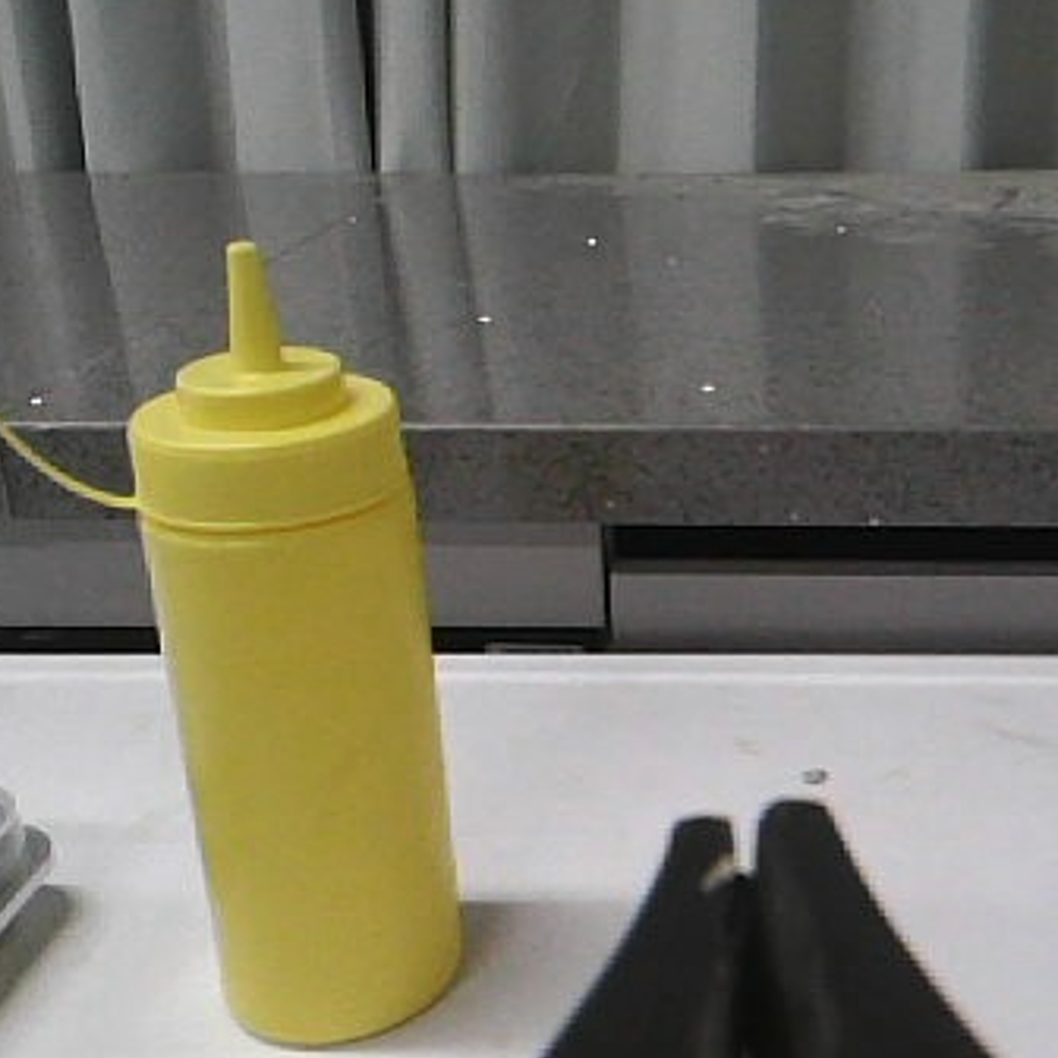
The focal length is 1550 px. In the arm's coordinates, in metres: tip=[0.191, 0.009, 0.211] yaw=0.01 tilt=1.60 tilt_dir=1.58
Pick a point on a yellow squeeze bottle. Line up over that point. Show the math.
Yellow squeeze bottle: pixel (310, 716)
Going straight down, the gripper lands: below the image
Offset right in the image ≈ -0.112 m
Offset up in the image ≈ 0.228 m
Image right, in the arm's axes = (cos(yaw), sin(yaw)) = (cos(0.01), sin(0.01)) = (1.000, 0.010)
Image up, in the arm's axes = (-sin(yaw), cos(yaw)) = (-0.010, 1.000)
Move = offset right × image right + offset up × image up = -0.112 × (1.000, 0.010) + 0.228 × (-0.010, 1.000) = (-0.114, 0.227) m
Goal = tip + move = (0.191, 0.009) + (-0.114, 0.227) = (0.077, 0.236) m
Length of the move = √((-0.114)² + 0.227²) = 0.254 m
Lined up already (within 0.02 m)? 0.254 ≥ 0.02, so no
